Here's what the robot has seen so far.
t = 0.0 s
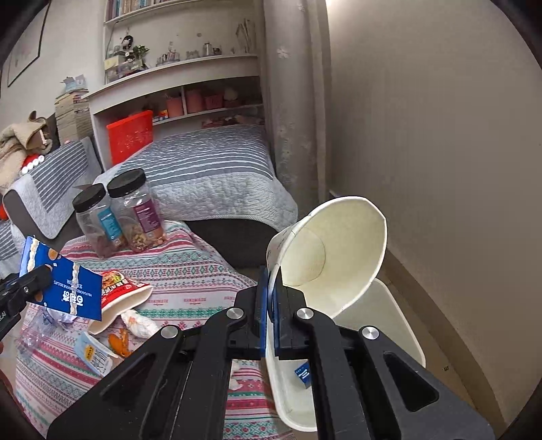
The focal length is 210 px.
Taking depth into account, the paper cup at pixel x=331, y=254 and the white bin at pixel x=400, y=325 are 24 centimetres apart.
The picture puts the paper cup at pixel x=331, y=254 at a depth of 15 centimetres.
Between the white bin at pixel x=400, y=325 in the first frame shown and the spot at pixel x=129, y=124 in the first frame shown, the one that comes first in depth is the white bin at pixel x=400, y=325 in the first frame shown.
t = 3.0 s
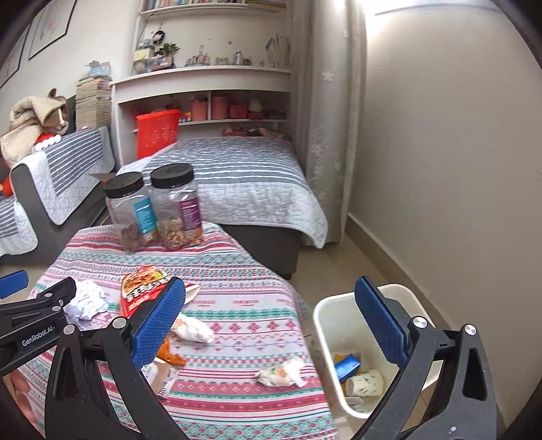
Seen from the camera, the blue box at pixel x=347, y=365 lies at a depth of 38 centimetres.
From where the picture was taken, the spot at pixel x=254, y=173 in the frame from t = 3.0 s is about 51 centimetres away.
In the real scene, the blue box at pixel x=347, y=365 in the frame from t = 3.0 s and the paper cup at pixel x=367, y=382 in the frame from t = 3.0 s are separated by 7 centimetres, point to point.
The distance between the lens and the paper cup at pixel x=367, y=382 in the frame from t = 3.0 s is 34 centimetres.
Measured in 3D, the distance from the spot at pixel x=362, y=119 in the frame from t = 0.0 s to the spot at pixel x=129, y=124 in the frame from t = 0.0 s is 89 centimetres.
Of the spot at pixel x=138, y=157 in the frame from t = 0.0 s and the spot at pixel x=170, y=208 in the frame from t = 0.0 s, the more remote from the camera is the spot at pixel x=138, y=157 in the frame from t = 0.0 s.
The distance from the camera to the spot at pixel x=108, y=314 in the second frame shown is 25 centimetres.
